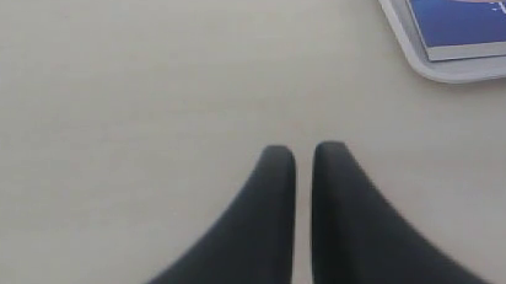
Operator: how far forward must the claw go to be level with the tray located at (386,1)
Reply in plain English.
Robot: The forward offset of the tray located at (386,1) from the gripper's fingertips along the approach axis is 15.1 inches.
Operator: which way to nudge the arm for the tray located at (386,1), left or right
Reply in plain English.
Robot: Measured against the claw, the tray located at (386,1) lies right.
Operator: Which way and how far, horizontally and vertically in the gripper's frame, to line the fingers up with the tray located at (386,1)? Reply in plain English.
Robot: The in-plane displacement from the gripper axis to the tray located at (386,1) amounts to 2.6 inches right and 2.5 inches down.
